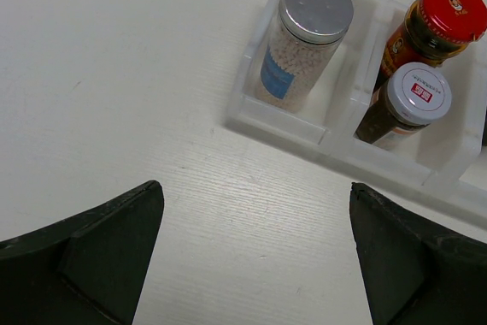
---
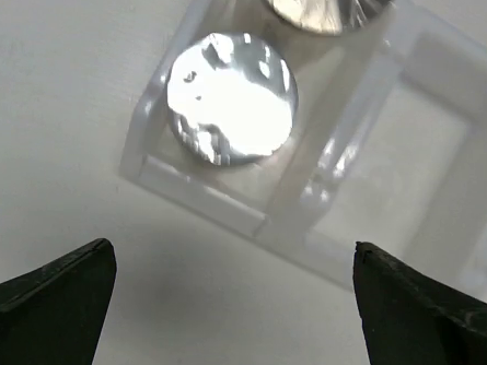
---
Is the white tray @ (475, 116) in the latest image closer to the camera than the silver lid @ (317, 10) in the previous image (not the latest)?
Nope.

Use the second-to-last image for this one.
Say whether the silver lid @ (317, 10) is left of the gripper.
Nope.

